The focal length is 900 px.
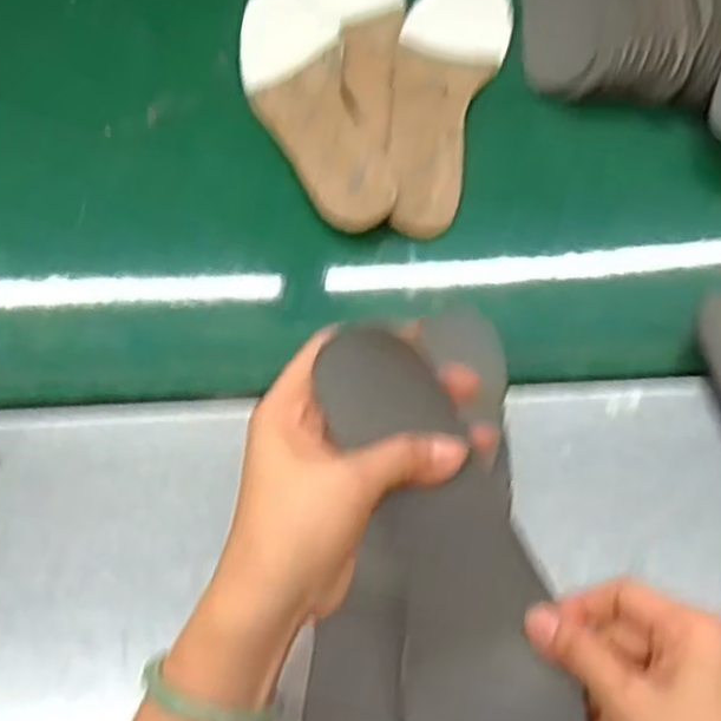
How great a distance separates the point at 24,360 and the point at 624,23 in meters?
0.490

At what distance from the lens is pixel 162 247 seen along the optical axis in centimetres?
64.0

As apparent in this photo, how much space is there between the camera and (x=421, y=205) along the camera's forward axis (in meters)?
0.620

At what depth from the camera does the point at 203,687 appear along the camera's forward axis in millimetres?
364

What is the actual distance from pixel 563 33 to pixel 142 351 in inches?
15.42

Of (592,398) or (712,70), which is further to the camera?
(712,70)

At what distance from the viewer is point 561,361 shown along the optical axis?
565mm

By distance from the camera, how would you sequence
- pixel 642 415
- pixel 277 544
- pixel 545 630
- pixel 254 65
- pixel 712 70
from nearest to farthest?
pixel 277 544
pixel 545 630
pixel 642 415
pixel 712 70
pixel 254 65

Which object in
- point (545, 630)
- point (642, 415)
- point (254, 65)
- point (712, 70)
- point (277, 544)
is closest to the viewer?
point (277, 544)

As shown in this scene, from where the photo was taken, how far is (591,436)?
52.7 centimetres

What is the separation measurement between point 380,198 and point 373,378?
0.249 m

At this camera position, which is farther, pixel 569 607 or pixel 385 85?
pixel 385 85

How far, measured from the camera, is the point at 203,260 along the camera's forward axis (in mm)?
636

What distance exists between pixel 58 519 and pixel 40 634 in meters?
0.062

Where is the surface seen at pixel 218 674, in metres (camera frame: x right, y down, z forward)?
(-0.057, 0.125, 0.364)

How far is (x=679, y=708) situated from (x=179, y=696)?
19.9 centimetres

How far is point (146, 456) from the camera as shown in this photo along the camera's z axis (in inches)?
20.97

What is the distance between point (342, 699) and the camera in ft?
1.417

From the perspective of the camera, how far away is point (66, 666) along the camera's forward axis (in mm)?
491

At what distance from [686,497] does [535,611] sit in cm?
13.8

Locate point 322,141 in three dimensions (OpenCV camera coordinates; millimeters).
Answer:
(-28, -160, 649)

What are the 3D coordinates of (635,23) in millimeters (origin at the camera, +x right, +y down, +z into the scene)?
(201, -247, 648)

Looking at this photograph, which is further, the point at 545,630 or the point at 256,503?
the point at 545,630
